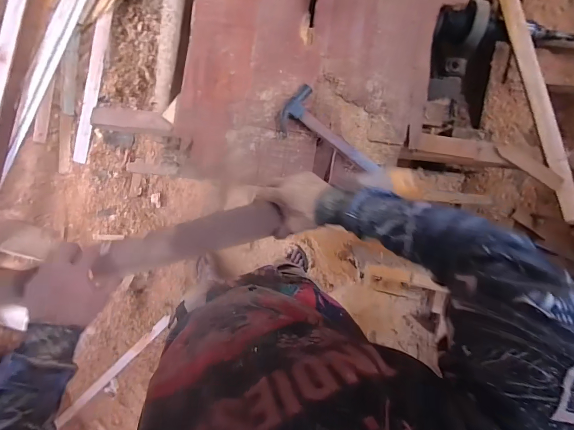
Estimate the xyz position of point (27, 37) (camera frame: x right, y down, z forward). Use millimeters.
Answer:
(-1031, -706, 1278)

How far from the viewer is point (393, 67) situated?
0.812 m

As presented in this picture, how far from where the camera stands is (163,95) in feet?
2.915

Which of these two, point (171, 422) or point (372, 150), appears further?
point (372, 150)

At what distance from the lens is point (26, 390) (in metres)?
0.369

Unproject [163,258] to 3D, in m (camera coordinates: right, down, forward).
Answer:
(-0.210, 0.074, 0.553)

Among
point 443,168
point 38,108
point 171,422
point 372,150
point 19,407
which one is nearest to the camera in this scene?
point 171,422

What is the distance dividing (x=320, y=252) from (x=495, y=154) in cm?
67.3

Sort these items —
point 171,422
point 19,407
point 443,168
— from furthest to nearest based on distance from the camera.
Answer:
point 443,168, point 19,407, point 171,422

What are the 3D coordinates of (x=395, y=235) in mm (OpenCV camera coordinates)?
(144, 27, 447)

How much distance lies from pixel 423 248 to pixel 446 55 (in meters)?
0.809

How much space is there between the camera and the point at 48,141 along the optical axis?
4.465ft

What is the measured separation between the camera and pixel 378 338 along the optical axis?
1.340 m

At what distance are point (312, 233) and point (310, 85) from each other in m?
0.610

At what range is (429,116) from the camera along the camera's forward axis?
33.13 inches

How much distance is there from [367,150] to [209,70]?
0.433 m

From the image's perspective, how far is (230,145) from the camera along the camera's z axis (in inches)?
32.00

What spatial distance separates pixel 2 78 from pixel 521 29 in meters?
1.739

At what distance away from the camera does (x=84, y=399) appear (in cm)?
139.8

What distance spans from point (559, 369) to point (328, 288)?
1.163 meters

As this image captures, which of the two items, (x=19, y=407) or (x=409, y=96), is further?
(x=409, y=96)

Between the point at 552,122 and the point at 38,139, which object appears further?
the point at 38,139

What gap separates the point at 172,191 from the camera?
4.544 feet
